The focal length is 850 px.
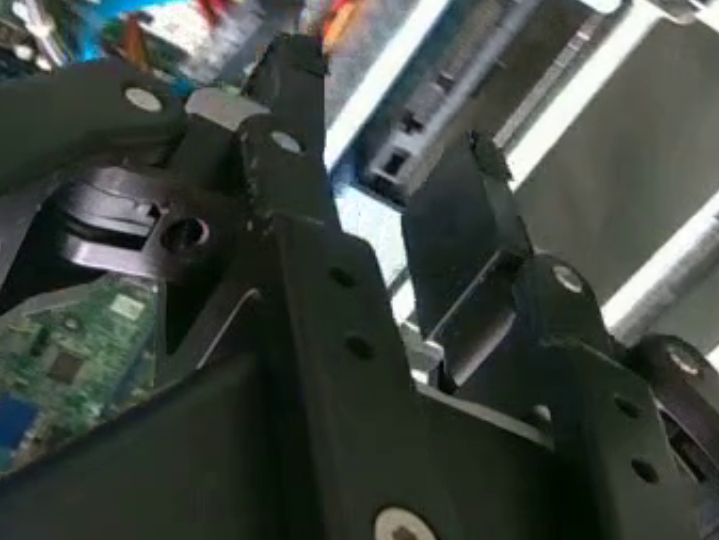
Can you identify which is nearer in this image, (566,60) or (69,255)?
(69,255)

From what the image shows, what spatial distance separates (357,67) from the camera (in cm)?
21.6

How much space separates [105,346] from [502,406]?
0.347 metres

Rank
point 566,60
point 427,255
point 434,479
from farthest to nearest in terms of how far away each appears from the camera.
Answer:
point 566,60, point 427,255, point 434,479

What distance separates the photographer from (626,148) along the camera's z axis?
0.906 feet

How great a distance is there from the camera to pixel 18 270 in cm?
9.6

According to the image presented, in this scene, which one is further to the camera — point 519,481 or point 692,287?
point 692,287

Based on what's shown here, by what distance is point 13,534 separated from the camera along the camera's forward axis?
0.191 ft

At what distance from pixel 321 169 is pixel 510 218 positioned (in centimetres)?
3.4

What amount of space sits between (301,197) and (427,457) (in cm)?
4.2

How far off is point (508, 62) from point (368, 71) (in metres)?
0.033

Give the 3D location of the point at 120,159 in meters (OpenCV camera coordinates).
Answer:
(-0.028, -0.013, 0.098)

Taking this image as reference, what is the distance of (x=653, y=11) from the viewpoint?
179mm

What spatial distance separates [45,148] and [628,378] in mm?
71

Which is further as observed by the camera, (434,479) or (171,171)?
(171,171)

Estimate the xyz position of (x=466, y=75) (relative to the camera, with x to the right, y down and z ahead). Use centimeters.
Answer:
(2.4, -4.4, 19.0)

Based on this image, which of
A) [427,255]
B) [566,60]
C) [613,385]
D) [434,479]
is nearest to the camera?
[434,479]

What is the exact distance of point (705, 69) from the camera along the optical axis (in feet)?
0.820

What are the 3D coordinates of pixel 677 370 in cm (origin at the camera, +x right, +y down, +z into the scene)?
(4.3, 1.3, 11.8)

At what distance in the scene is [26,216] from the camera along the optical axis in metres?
0.087

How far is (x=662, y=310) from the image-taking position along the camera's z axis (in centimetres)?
20.7

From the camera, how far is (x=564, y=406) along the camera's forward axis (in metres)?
0.095

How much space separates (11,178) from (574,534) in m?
0.064
